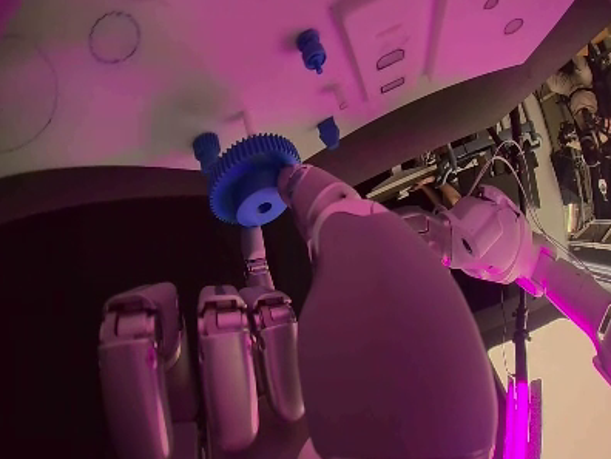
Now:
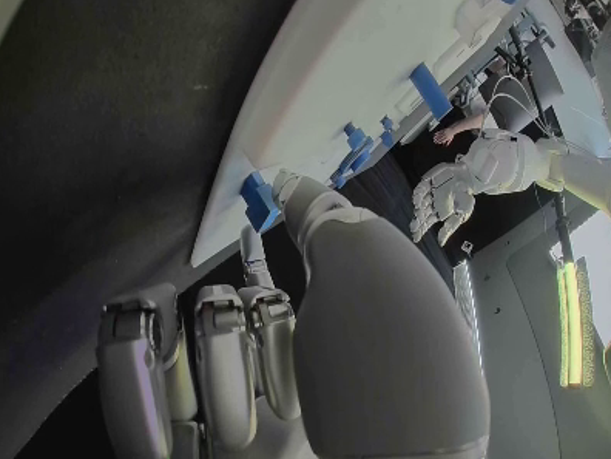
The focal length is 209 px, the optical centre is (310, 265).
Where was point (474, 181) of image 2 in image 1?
[455, 251]
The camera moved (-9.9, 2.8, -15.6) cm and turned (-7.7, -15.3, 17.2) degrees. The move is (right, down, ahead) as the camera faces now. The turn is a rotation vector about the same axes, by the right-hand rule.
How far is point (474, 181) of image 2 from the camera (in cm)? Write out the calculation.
Match in image 1: (455, 251)
Lens distortion: too large to triangulate
Depth by eye ≈ 32.5 cm
